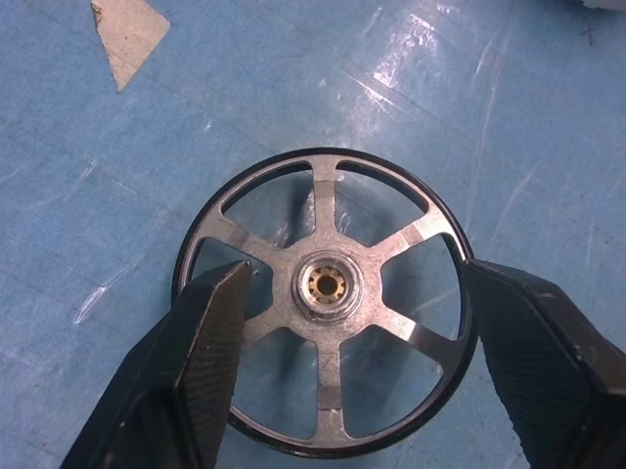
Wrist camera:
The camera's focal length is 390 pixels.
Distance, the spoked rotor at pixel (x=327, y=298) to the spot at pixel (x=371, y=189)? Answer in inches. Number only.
2.2
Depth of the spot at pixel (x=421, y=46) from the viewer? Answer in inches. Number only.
6.0
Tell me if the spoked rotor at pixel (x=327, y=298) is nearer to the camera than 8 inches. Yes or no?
yes
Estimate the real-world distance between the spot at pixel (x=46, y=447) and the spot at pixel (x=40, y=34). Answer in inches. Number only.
5.3
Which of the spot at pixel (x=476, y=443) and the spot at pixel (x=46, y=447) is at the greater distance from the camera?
spot at pixel (x=476, y=443)
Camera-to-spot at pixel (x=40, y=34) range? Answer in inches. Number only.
5.0
